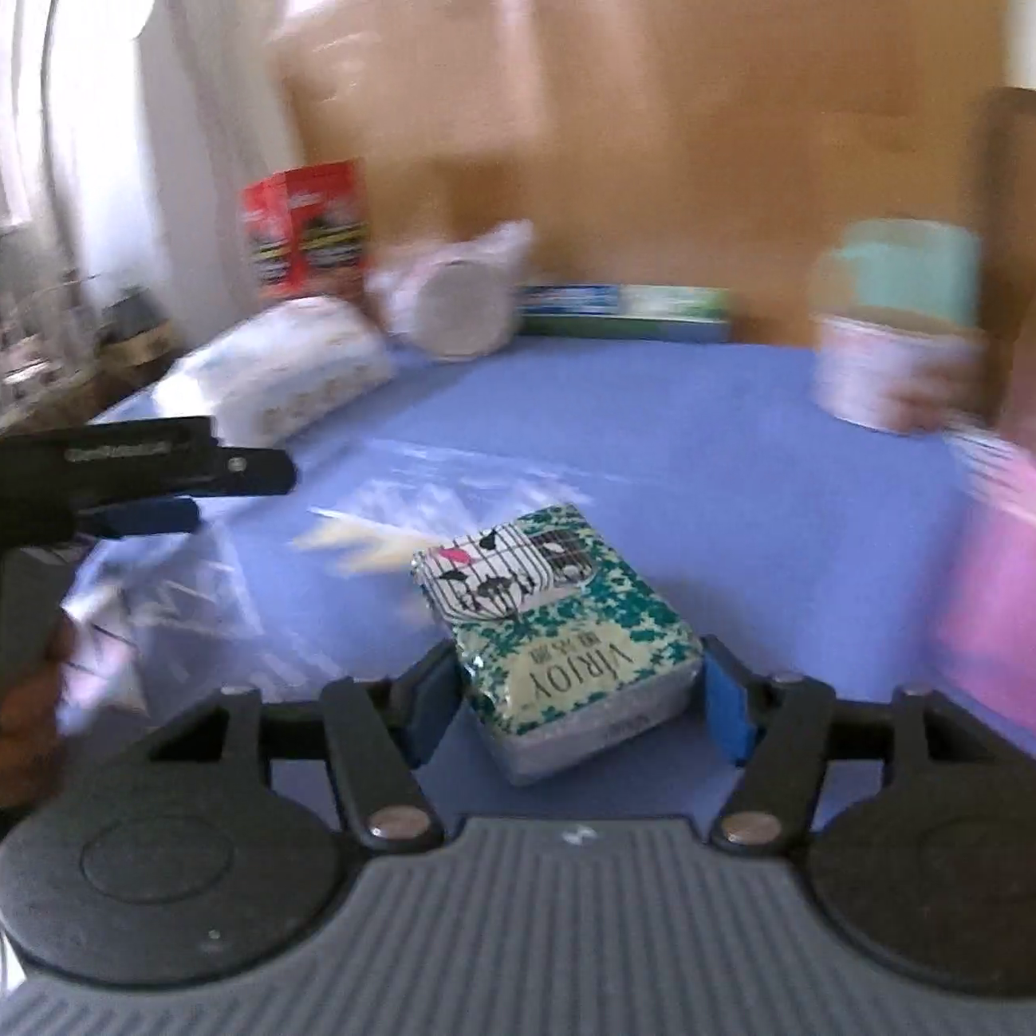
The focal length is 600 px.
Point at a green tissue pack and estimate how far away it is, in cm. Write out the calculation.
Location: (565, 630)
Edge pixels: (464, 672), (652, 590)
Size in the image = √((652 - 464)² + (672 - 590)²) = 205 px
Real size ≈ 4.7 cm
Depth = focal length × real size / size in the image = 600 × 4.7 / 205 = 13.8 cm
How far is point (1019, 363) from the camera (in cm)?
34.2
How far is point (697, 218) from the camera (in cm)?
45.0
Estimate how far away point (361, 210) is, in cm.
47.0
